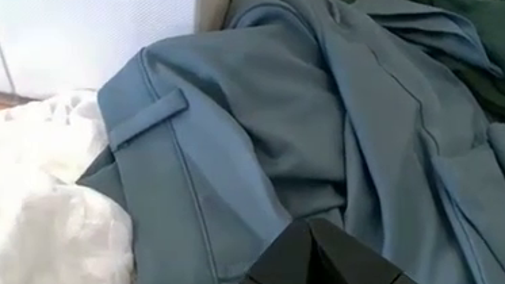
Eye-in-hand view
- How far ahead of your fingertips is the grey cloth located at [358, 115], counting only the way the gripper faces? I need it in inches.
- 6.9 in.
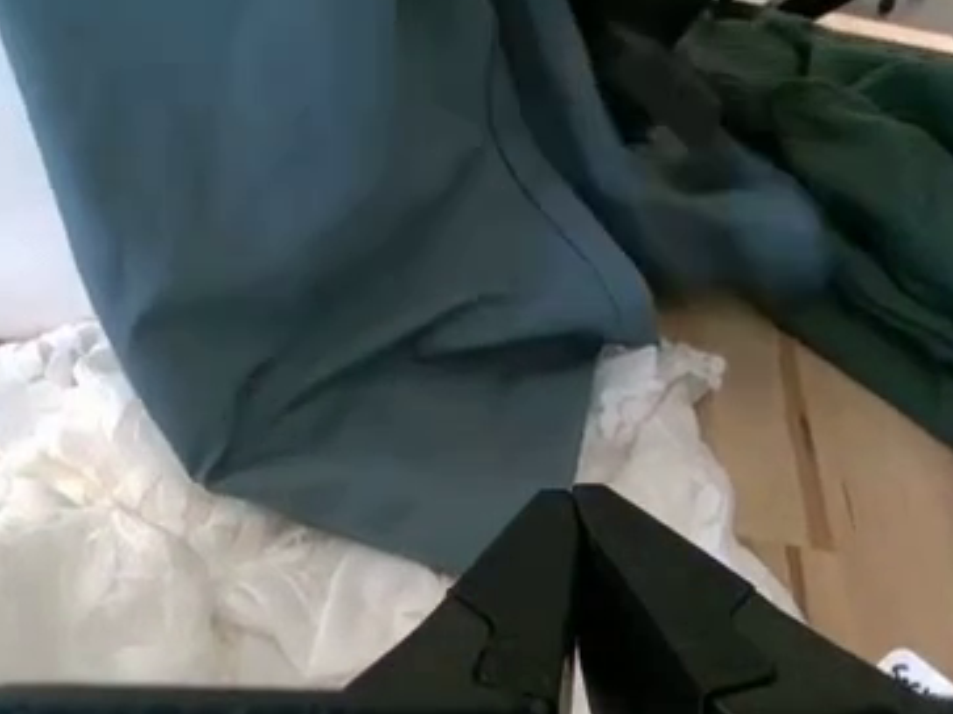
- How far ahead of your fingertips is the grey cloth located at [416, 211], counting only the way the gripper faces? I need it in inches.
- 7.2 in.
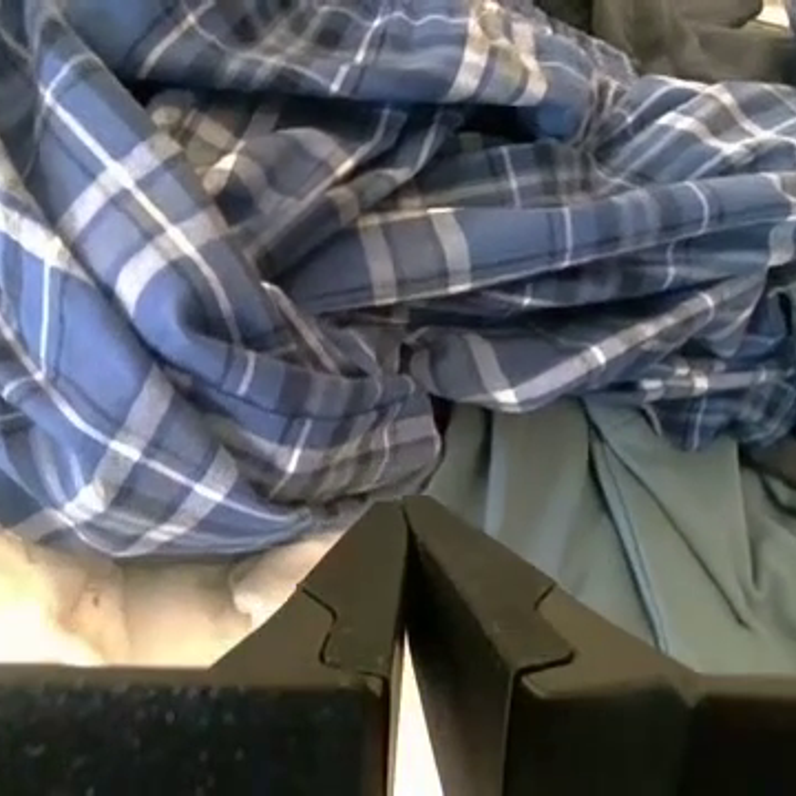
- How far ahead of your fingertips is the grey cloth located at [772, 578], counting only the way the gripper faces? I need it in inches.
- 4.9 in.
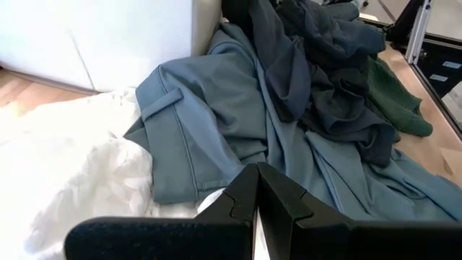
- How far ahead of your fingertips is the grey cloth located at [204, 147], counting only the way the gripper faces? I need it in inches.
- 4.9 in.
